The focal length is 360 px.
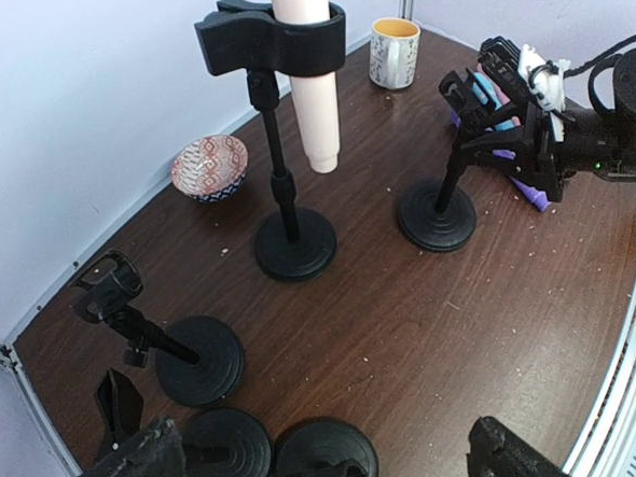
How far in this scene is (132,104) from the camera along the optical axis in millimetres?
465

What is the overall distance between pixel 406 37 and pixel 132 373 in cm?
66.8

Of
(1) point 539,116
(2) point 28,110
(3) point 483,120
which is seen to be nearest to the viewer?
(1) point 539,116

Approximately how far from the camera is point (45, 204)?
42.5 cm

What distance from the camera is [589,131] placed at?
0.771ft

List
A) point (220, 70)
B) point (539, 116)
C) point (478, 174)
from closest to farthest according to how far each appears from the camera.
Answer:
point (220, 70) → point (539, 116) → point (478, 174)

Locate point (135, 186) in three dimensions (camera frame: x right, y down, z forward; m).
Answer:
(-0.304, -0.088, 0.550)

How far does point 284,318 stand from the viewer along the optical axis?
436mm

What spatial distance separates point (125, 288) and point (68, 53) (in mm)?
345

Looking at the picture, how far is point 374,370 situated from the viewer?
395 millimetres

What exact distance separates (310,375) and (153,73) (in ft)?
1.539

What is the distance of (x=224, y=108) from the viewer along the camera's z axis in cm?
61.2

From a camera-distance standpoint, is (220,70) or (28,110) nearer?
(220,70)

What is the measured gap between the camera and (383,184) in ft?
1.751

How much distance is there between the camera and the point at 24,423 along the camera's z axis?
37.9cm

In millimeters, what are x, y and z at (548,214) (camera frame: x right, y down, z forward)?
(359, -41, 490)

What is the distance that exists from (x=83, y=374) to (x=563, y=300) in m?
0.670

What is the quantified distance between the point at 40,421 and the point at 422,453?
53.8 centimetres

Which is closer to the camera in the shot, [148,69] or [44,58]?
[44,58]

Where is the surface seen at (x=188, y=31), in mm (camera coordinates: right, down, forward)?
(-194, -311, 462)

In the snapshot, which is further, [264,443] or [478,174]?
[478,174]

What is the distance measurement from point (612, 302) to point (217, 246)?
0.587m

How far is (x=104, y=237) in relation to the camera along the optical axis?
530mm
